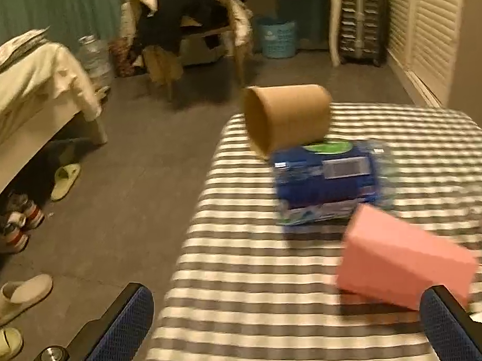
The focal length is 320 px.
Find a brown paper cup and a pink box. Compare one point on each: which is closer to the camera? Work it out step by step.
Brown paper cup: at (281, 116), depth ≈ 34.2 cm
Pink box: at (392, 261), depth ≈ 19.7 cm
Compare the depths: 19.7 < 34.2
Closer to the camera: pink box
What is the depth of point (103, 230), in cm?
101.2
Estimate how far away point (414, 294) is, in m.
0.20
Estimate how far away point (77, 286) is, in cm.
82.4
